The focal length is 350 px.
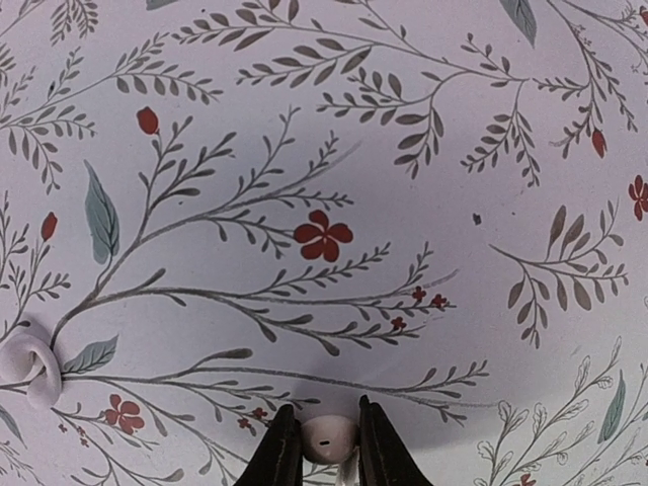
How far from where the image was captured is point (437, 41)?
0.093 metres

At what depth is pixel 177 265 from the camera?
3.63 inches

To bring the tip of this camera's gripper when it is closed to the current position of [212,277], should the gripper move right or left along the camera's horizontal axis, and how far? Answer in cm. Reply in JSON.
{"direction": "left", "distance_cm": 3.3}

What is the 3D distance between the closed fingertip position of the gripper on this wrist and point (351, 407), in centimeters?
0.7

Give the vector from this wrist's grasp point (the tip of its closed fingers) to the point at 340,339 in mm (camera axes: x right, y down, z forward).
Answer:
(3, -25, 1)

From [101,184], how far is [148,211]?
2.0 cm

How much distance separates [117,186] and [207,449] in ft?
0.287

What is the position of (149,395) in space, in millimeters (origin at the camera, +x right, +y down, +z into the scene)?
(-56, 49, 93)

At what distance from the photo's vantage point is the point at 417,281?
0.310 ft

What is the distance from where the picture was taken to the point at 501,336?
0.315 feet

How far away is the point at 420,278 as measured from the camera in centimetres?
9.5

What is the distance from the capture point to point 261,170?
0.303ft

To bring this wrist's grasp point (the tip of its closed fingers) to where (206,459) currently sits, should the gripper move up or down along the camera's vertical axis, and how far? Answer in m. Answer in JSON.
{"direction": "down", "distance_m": 0.020}

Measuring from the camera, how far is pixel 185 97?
0.091m

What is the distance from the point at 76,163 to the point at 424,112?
11.0cm

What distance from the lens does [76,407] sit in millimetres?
92

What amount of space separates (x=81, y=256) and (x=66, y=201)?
0.019m

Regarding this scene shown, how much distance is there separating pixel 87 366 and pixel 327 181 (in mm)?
99

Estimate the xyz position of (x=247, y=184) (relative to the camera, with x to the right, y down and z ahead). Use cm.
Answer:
(-2.1, -1.5, 9.2)

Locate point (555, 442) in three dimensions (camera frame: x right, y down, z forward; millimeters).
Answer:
(90, 79, 98)

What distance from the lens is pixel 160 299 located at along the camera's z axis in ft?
0.303

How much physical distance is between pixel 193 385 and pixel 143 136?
0.077 m
